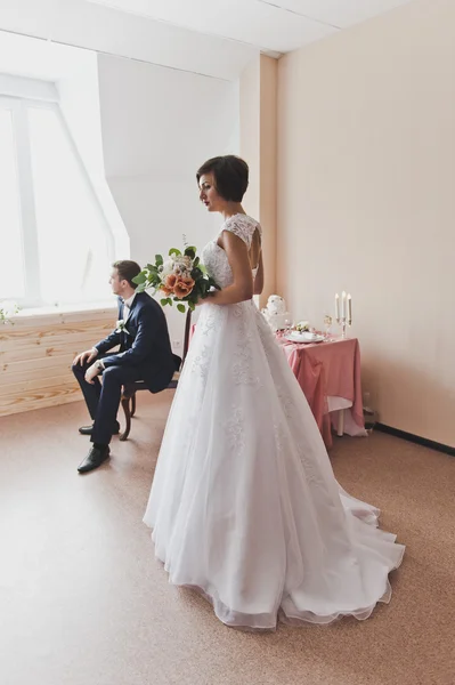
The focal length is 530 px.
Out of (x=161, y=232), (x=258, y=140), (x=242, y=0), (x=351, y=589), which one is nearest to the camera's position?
(x=351, y=589)

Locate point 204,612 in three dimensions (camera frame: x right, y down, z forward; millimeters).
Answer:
(-87, 1024, 2021)

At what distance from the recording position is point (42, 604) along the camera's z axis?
6.90 feet

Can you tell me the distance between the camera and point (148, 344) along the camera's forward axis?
138 inches

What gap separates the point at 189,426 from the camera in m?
2.21

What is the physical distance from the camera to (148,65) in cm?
417

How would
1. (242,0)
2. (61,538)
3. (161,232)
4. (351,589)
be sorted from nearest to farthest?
1. (351,589)
2. (61,538)
3. (242,0)
4. (161,232)

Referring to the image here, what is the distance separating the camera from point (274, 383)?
2229 mm

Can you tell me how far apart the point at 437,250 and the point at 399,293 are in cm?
40

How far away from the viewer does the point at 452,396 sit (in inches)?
135

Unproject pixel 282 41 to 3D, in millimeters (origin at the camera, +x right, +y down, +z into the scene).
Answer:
(409, -2244, 3975)

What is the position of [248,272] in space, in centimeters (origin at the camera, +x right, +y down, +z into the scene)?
(8, -28, 210)

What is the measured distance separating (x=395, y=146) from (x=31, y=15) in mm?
2415

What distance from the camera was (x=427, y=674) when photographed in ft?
5.65

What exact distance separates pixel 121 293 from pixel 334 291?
1.63 metres

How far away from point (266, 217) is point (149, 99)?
4.43 ft

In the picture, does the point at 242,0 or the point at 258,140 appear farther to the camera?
the point at 258,140

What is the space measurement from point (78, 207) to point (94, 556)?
3840 mm

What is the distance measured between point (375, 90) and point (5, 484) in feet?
11.4

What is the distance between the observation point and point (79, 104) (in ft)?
15.5

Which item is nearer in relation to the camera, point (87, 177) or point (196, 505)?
point (196, 505)

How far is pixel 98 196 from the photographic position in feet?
17.5

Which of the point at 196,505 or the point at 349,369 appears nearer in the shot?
the point at 196,505
